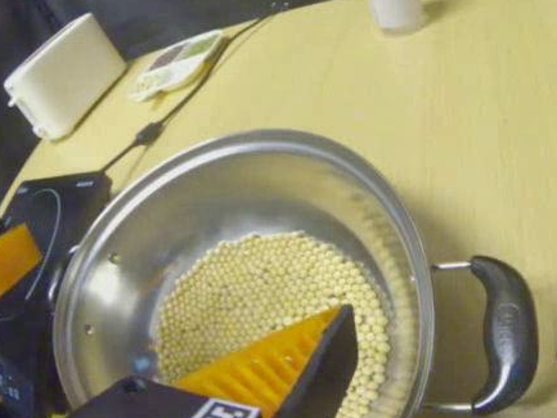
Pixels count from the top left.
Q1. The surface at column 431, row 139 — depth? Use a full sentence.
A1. From where the picture was taken, the surface at column 431, row 139 is about 12.1 inches away.

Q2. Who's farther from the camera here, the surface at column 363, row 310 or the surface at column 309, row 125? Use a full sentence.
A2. From the camera's viewpoint, the farther of the surface at column 363, row 310 and the surface at column 309, row 125 is the surface at column 309, row 125.

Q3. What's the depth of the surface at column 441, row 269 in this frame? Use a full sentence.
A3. From the look of it, the surface at column 441, row 269 is 9.1 inches from the camera.

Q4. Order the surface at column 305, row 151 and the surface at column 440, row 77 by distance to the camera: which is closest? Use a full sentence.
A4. Between the surface at column 305, row 151 and the surface at column 440, row 77, the lens is nearest to the surface at column 305, row 151.

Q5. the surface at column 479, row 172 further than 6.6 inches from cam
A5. Yes.

